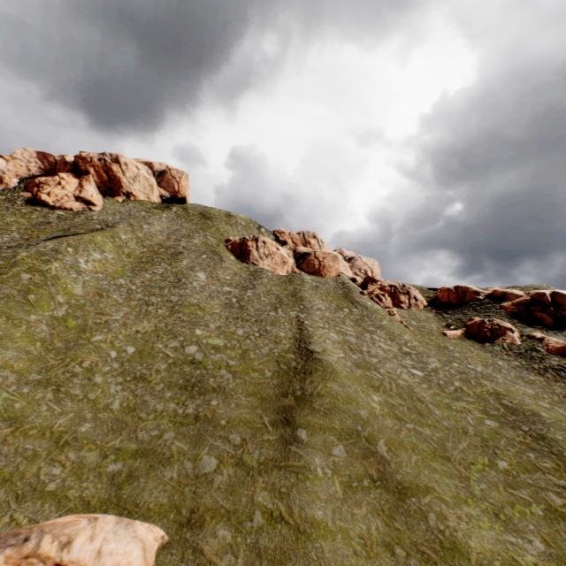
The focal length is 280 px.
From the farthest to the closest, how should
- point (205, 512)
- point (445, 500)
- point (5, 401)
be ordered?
point (5, 401) → point (445, 500) → point (205, 512)

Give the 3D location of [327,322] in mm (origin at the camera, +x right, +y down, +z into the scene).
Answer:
(5982, 5271, 37906)

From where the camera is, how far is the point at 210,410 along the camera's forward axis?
22.0 m

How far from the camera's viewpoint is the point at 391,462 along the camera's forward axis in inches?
758

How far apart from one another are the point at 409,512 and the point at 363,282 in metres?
45.6

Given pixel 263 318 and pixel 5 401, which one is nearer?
pixel 5 401

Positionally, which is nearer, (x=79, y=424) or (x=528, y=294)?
(x=79, y=424)

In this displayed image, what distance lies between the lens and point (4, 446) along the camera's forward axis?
55.7ft

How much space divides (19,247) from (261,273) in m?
33.5

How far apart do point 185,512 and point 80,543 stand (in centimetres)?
486

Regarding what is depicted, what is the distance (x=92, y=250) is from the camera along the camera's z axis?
3953 cm

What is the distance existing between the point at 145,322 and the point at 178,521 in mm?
21582

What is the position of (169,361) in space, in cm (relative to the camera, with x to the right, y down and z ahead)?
(-1089, 750, 2712)

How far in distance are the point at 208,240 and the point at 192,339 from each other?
115ft

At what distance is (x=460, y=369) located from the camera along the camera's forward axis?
33781mm

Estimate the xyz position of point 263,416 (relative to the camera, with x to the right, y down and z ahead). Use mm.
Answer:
(-1474, 10317, 21938)

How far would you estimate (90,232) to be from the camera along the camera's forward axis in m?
48.6

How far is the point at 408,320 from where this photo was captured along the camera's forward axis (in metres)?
47.2

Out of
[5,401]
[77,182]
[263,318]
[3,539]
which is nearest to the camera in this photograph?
[3,539]

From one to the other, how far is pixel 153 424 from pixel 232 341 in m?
12.2

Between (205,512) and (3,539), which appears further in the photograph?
(205,512)

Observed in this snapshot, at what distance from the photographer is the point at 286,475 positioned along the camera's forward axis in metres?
17.2

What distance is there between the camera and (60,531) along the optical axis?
12039 mm
